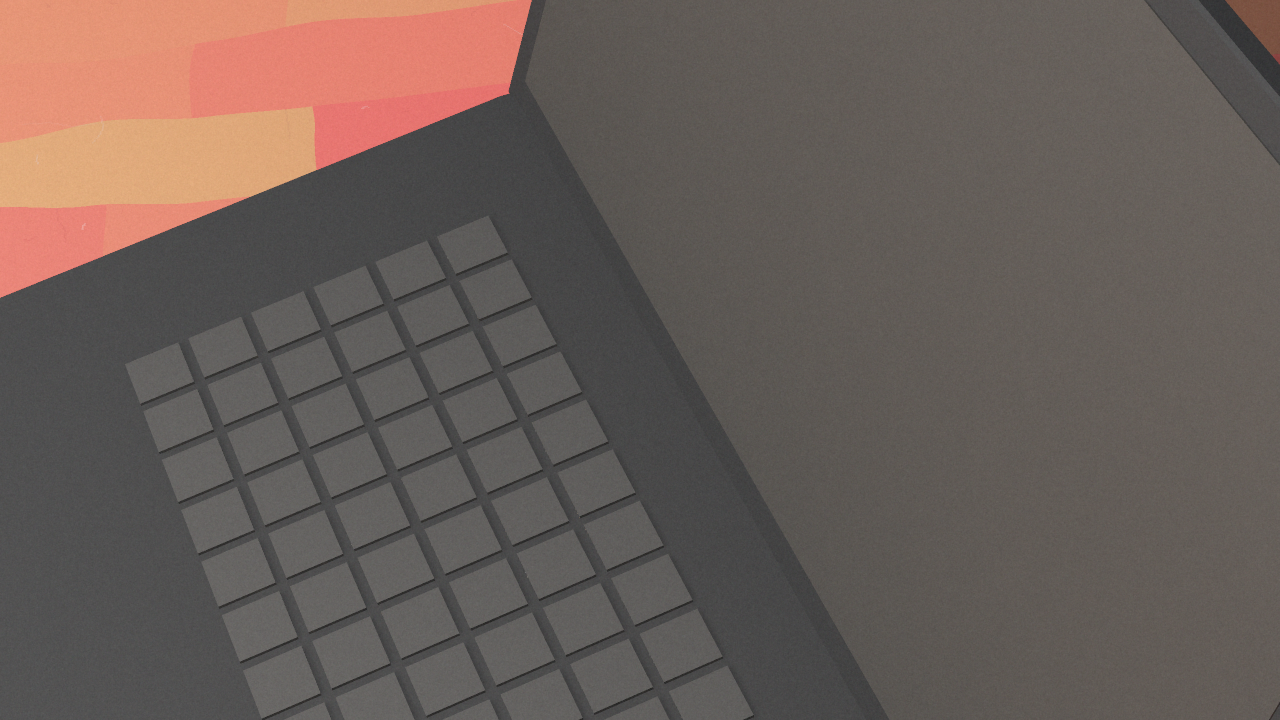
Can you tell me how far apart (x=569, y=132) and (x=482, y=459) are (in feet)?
0.35

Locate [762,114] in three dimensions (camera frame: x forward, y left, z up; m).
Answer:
(0.678, -0.030, 0.061)

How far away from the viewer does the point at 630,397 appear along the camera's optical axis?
2.417 feet

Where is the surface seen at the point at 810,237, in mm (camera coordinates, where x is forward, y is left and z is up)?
(663, -41, 30)

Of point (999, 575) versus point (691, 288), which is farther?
point (691, 288)

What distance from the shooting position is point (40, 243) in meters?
0.82

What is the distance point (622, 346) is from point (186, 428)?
0.12 meters

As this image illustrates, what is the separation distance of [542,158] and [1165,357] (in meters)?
0.29

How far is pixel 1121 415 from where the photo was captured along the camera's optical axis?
0.56 meters

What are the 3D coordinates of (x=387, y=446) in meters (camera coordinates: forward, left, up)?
(0.737, 0.068, -0.023)

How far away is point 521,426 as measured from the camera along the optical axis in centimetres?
73.6

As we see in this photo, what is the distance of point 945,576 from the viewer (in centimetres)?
62.3

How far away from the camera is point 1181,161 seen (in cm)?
53.0

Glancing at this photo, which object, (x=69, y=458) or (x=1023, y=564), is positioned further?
(x=69, y=458)

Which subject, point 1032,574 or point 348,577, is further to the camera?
point 348,577

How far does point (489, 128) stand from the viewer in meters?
0.81

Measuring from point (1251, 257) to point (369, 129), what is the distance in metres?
0.38

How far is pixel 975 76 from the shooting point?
59.1 cm

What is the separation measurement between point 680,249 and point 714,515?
2.84 inches

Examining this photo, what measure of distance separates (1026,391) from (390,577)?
19.9cm

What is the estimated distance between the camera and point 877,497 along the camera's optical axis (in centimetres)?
64.7
